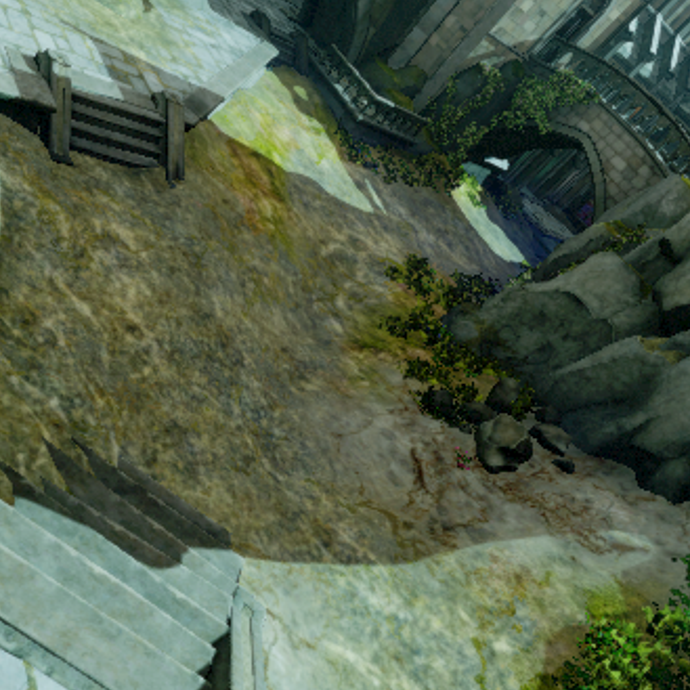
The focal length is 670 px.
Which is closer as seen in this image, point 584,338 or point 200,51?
point 584,338

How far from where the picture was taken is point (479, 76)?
95.5ft

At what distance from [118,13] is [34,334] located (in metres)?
12.3

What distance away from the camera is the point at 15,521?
6847 millimetres

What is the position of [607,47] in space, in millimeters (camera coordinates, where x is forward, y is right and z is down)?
(35384, 12641, -14889)

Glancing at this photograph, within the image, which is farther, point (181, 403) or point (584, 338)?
point (584, 338)

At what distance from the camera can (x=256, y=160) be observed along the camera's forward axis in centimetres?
1937

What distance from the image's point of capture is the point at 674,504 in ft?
47.2

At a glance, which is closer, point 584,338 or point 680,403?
point 680,403

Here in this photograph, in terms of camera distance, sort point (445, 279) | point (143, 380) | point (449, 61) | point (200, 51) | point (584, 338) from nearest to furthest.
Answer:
point (143, 380)
point (584, 338)
point (200, 51)
point (445, 279)
point (449, 61)

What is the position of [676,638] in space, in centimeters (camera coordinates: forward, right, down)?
(1223, 517, 469)

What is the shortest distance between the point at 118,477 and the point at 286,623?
10.1 ft

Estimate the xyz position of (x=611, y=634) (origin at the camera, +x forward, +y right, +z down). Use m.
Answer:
(12.13, 4.17, 4.67)

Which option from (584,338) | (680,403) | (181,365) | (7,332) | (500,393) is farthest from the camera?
(584,338)

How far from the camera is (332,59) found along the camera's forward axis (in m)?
27.2

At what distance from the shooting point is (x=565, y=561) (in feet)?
42.5

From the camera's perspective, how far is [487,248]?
98.1 feet

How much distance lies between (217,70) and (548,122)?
637 inches

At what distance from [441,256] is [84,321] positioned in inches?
684

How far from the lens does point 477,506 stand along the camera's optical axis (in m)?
13.4

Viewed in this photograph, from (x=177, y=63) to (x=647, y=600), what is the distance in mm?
16388

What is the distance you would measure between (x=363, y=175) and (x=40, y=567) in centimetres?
2118

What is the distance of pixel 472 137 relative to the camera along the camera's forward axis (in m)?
31.2
